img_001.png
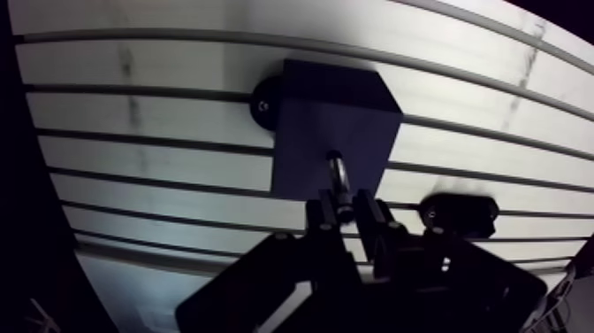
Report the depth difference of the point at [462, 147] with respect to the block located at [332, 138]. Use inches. 3.4 in
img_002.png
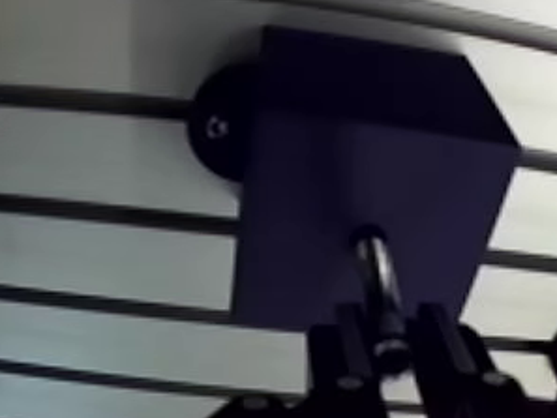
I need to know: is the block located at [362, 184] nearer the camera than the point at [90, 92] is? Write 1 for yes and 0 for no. 1
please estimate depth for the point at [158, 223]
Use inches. 11.6 in
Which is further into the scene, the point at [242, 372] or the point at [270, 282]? the point at [242, 372]
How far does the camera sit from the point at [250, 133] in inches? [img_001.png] 11.3 in
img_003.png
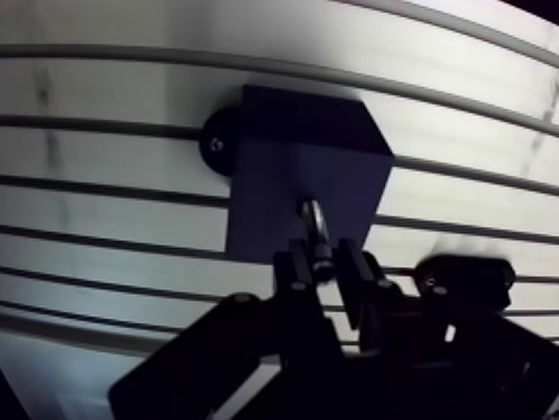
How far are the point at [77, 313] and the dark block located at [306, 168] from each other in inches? 11.0 in
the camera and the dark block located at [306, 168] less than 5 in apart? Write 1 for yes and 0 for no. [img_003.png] 0
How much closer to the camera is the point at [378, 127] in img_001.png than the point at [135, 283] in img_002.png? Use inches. 4.3 in
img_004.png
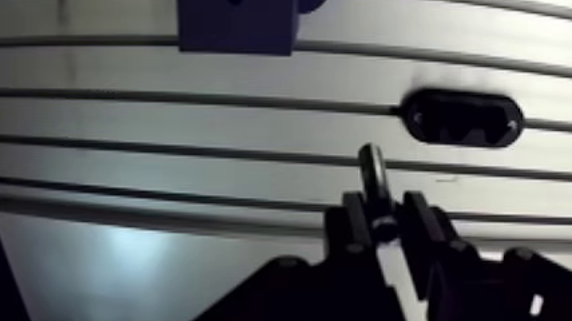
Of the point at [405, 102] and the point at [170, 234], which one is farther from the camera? the point at [170, 234]
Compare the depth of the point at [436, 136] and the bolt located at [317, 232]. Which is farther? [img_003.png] the point at [436, 136]
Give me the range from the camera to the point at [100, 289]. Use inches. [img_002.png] 12.3 in
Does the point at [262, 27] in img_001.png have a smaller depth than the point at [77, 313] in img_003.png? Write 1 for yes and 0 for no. 1
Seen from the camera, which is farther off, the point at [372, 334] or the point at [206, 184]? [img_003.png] the point at [206, 184]
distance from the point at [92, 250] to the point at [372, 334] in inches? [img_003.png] 10.0 in
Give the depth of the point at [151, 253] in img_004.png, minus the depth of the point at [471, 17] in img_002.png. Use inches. 9.7 in
